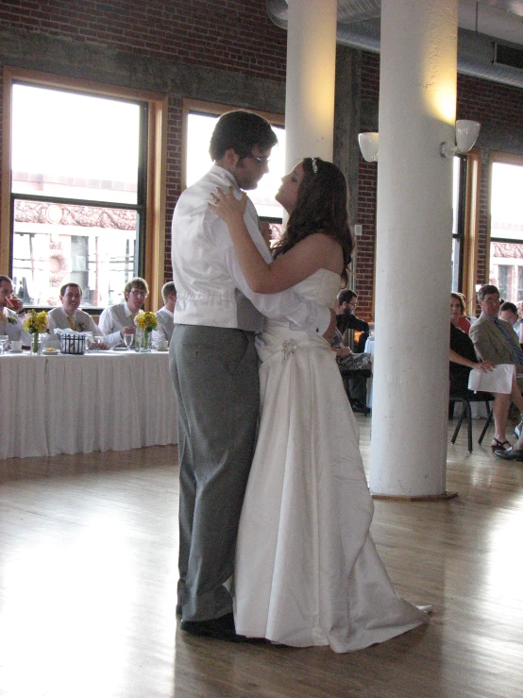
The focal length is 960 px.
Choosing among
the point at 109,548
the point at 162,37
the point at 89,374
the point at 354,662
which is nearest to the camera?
the point at 354,662

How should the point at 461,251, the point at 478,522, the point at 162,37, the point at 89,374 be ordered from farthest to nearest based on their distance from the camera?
the point at 461,251 > the point at 162,37 > the point at 89,374 > the point at 478,522

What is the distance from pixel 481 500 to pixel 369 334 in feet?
16.8

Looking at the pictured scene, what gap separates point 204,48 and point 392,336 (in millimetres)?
5786

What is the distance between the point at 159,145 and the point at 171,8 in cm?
141

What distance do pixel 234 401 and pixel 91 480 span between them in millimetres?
3108

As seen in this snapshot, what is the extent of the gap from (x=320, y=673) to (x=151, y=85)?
8033 millimetres

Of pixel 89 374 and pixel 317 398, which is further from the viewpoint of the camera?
pixel 89 374

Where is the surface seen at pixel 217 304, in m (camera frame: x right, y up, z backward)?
(-0.14, 0.14, -3.00)

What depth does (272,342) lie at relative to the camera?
313cm

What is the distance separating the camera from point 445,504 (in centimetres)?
541

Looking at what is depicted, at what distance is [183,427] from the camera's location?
3125mm

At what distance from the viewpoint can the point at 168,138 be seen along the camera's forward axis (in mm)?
10031

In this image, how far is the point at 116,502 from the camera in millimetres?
5219

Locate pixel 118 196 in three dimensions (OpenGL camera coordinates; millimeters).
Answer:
(-1493, 1587, -10000)

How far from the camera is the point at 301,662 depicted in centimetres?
286

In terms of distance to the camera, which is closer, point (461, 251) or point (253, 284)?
point (253, 284)

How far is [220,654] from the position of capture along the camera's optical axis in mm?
2932

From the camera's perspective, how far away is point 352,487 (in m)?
3.11

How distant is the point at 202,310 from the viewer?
300cm

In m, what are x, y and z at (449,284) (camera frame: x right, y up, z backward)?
(1.08, 0.37, -5.52)

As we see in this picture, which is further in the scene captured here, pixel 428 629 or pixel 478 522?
pixel 478 522

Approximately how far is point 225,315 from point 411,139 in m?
2.78
